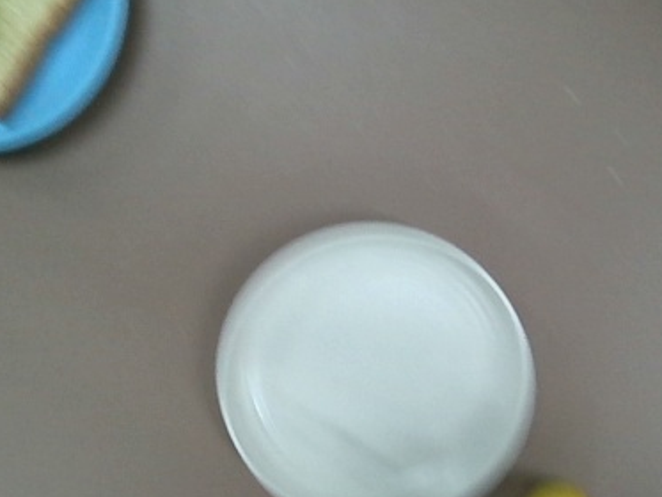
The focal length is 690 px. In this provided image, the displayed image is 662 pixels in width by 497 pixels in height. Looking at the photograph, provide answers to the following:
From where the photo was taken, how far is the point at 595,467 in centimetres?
44.1

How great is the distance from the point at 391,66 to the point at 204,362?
8.83 inches

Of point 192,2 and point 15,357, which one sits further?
point 15,357

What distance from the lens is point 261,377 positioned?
1.430ft

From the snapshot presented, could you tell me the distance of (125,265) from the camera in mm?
453

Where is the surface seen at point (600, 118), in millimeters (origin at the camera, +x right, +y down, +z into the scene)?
(169, -82, 422)

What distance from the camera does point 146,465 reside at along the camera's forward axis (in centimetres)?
46.4

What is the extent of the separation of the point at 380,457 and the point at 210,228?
0.608 feet

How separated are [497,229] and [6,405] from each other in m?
0.345

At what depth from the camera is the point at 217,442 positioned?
459 mm

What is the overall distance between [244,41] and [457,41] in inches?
5.18

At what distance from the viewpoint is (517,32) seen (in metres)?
0.421

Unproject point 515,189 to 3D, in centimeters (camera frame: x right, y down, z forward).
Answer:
(11.7, -3.7, 43.0)

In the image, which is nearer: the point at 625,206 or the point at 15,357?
the point at 625,206

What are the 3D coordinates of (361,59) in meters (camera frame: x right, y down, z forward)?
(0.019, -0.117, 0.430)

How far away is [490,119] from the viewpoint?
1.402ft

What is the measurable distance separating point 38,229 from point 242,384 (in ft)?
0.544

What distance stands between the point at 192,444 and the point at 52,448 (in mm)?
95

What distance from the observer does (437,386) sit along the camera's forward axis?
17.27 inches

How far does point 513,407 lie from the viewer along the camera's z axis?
0.429 meters
